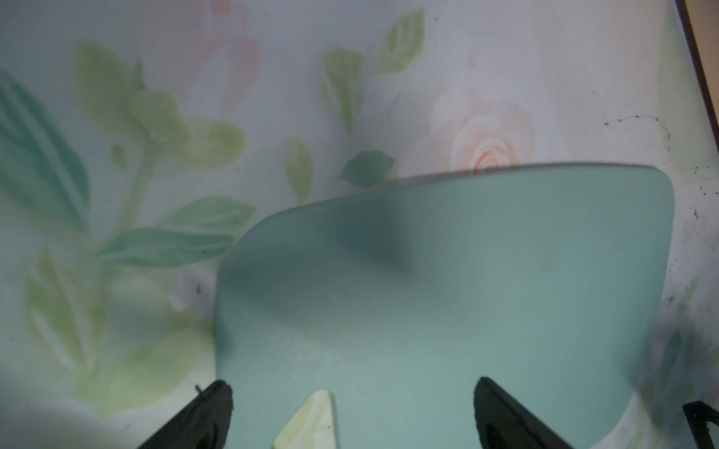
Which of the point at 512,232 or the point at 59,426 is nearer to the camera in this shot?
the point at 59,426

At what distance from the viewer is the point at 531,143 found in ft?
0.485

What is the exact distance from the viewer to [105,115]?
0.288ft

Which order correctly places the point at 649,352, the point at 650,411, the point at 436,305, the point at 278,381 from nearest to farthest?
1. the point at 278,381
2. the point at 436,305
3. the point at 649,352
4. the point at 650,411

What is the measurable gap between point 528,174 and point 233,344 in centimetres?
18.4

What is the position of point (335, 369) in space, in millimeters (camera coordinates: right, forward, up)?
(-10, 136, -70)

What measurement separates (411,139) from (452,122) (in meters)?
0.025

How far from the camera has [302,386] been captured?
132mm

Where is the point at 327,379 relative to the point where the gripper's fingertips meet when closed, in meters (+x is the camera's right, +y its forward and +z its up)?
(-0.015, 0.040, -0.025)

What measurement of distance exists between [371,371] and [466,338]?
65 mm

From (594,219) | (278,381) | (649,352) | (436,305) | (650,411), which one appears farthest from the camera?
(650,411)

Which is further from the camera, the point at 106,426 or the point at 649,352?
the point at 649,352

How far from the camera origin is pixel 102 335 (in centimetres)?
10.1

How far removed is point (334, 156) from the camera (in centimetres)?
11.5

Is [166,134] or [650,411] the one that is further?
[650,411]

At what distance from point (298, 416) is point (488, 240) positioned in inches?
5.59

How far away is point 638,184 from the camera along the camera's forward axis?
0.596 ft

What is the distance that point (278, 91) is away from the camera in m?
0.103

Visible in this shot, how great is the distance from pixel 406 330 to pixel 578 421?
0.698ft

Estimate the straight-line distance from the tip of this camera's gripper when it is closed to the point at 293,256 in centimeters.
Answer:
5.3

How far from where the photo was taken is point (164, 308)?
10.6 cm

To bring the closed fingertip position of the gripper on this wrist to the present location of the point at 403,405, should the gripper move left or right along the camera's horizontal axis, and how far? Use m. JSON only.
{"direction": "right", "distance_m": 0.030}

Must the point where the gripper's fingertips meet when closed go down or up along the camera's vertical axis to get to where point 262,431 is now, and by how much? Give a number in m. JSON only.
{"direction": "down", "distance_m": 0.048}

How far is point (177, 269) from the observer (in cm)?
10.4

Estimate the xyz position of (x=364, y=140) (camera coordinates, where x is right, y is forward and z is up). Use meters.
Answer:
(0.004, 0.118, 0.039)

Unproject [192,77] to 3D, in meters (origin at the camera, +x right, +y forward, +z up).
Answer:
(-0.060, 0.093, 0.053)

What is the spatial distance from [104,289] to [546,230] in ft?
0.762
